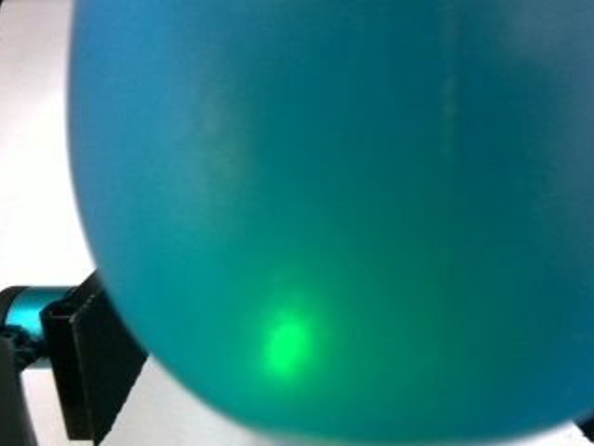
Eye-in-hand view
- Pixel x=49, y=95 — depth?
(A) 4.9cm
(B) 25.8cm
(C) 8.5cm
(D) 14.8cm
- (B)
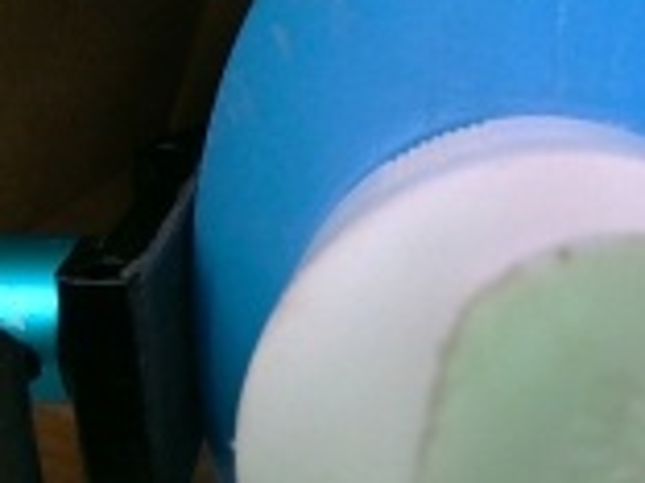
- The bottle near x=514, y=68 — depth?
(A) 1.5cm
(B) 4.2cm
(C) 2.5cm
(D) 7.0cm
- (D)
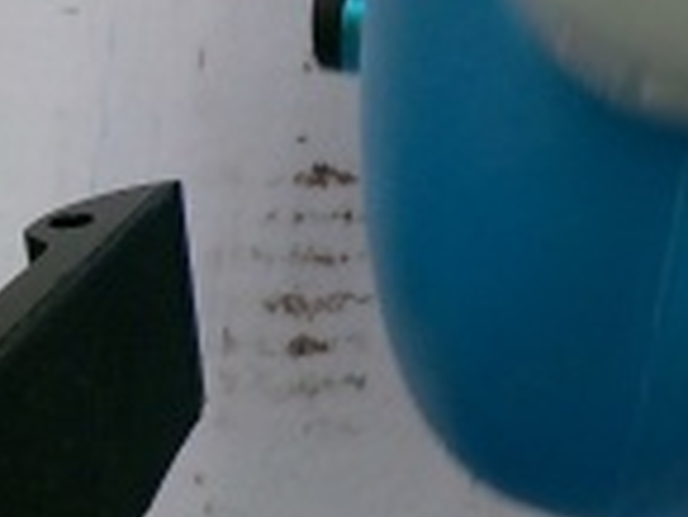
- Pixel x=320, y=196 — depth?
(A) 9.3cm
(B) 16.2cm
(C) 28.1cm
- (C)
